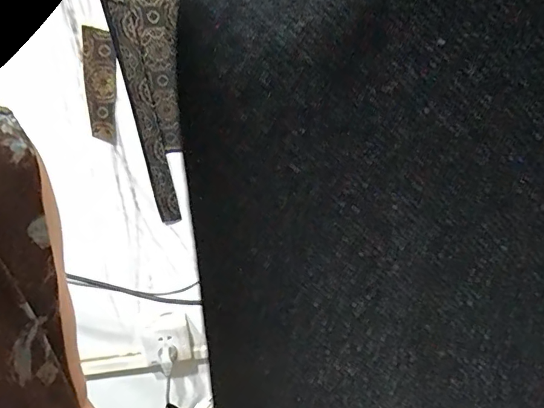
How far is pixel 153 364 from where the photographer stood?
0.898 metres

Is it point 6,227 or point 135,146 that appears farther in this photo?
point 135,146

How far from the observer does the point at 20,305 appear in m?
0.247

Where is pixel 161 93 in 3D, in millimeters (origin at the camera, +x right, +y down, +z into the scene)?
(-177, -177, 759)

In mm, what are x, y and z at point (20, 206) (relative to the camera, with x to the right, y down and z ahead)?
(-141, 2, 265)

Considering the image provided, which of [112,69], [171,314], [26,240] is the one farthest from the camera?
[171,314]

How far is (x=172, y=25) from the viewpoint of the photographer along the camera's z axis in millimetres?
721

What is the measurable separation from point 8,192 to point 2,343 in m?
0.080

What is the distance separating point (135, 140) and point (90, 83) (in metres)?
0.111

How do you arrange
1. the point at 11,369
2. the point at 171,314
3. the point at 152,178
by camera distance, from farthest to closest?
1. the point at 171,314
2. the point at 152,178
3. the point at 11,369

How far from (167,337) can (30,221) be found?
67.2cm

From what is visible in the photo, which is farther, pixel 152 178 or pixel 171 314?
pixel 171 314

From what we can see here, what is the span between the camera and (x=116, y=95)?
750mm

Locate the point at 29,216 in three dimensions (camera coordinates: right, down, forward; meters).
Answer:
(-0.138, 0.007, 0.269)

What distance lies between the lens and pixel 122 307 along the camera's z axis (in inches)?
36.03

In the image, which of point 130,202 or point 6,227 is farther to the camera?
point 130,202

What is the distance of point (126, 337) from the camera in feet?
3.013

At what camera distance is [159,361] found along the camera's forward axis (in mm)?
894

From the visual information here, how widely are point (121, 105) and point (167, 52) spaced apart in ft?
0.382

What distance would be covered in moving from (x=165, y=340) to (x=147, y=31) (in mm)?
549

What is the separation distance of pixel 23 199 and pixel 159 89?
52.1 centimetres

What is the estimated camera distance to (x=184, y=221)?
85.4cm

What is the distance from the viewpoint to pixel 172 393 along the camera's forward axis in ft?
3.252
